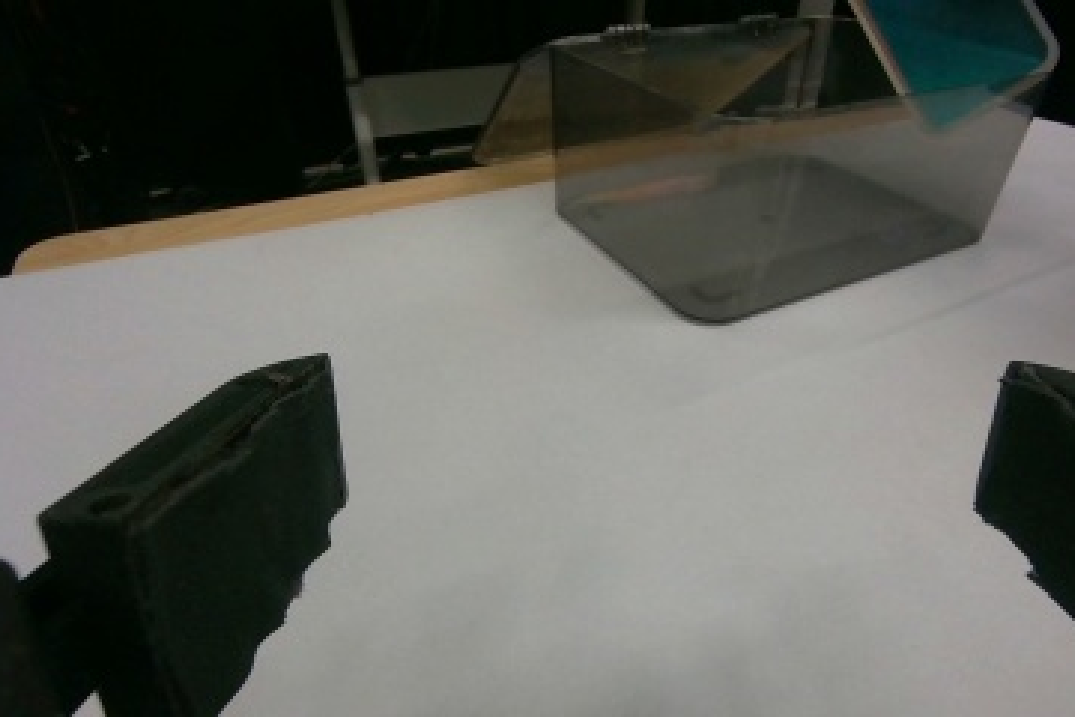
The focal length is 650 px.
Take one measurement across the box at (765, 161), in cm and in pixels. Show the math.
Real span ≈ 26.2 cm
Edges: (557, 190), (1027, 125)
Span in pixels = √((1027 - 557)² + (190 - 125)²) = 474 px
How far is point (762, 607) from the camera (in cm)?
19.4
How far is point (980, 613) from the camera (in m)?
0.194
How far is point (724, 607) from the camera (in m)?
0.193
